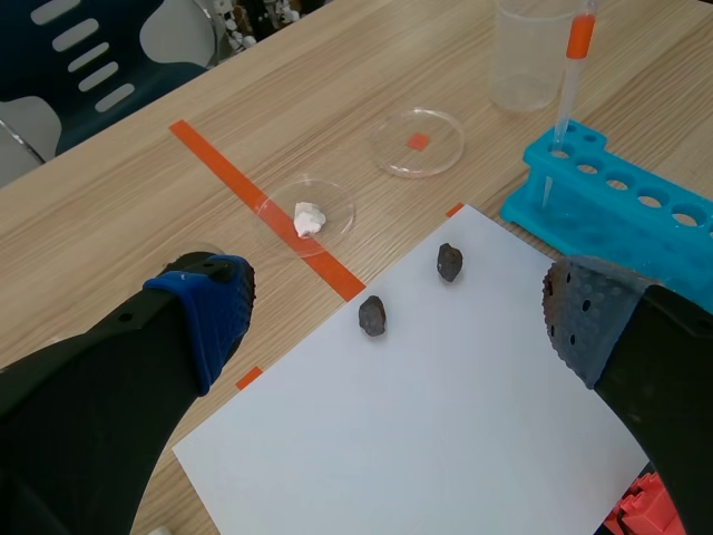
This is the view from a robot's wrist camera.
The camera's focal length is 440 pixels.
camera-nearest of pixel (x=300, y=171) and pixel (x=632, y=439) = pixel (x=632, y=439)
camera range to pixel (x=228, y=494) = 27.2 centimetres
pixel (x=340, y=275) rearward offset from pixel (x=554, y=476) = 9.7 centimetres
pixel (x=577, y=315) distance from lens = 10.3 centimetres
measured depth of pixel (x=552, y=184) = 35.8 centimetres
